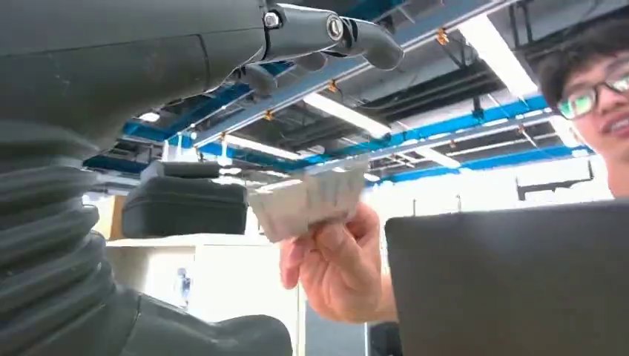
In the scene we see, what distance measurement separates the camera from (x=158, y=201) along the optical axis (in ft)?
1.866

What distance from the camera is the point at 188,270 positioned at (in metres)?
0.831

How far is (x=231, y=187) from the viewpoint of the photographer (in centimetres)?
64.4

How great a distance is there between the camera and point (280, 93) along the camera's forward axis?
291.8 centimetres
